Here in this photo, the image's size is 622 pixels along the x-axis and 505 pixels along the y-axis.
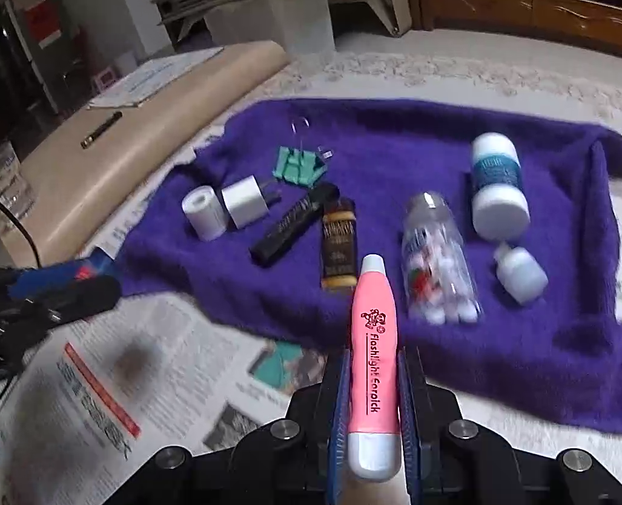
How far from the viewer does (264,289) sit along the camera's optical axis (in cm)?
20.1

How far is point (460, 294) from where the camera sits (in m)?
0.164

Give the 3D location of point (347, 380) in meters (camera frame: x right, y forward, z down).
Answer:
(0.010, 0.109, 0.039)

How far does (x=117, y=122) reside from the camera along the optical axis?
477 millimetres

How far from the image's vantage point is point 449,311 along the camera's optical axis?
16.6cm

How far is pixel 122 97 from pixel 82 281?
559 mm

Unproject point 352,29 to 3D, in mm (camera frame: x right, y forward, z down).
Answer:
(201, 1998, -1375)

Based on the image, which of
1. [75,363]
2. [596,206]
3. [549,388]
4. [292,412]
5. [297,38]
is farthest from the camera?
[297,38]

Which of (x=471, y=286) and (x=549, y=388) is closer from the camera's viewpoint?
(x=549, y=388)

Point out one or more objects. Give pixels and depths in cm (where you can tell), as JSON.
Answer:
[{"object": "pink pen", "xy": [373, 353], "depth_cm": 11.6}, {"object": "clear bottle", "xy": [436, 262]}]

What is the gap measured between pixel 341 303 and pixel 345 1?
85.51 inches

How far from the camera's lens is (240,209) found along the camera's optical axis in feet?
0.913

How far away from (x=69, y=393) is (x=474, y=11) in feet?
6.971

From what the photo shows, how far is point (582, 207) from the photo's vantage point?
20.1cm

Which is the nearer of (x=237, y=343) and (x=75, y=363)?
(x=237, y=343)

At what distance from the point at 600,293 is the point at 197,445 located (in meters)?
0.232

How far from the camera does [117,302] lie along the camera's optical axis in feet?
0.549

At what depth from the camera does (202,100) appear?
18.13 inches
